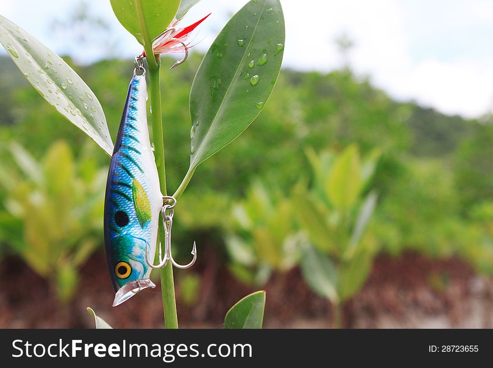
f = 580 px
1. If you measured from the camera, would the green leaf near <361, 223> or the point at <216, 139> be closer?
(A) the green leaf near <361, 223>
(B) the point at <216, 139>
B
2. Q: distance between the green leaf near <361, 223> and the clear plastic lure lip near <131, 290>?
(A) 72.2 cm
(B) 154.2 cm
A
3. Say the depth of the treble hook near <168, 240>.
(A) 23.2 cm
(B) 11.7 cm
A
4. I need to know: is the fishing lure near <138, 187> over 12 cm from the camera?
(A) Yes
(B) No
A
